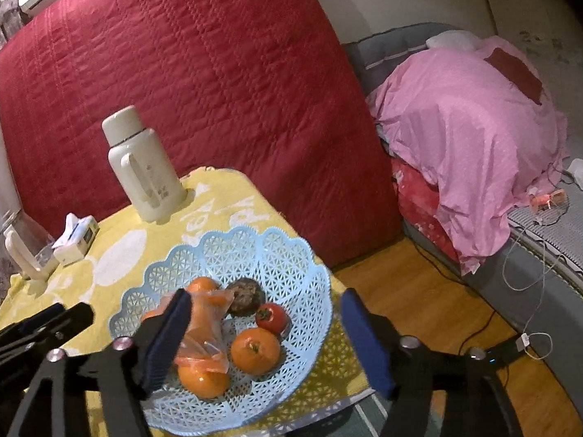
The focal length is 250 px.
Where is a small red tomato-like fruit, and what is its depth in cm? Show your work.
Location: (272, 317)
Opposite edges: (257, 310), (287, 325)
Apparent size = √((287 - 257)² + (325 - 310)²) = 34 px
Real size ≈ 2.9 cm
Distance = focal length · real size / apparent size = 250 · 2.9 / 34 = 21.3 cm
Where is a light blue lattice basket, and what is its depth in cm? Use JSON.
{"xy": [281, 263], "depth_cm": 25.0}
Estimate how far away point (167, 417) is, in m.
0.136
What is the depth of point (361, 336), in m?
0.087
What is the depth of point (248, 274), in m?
0.274
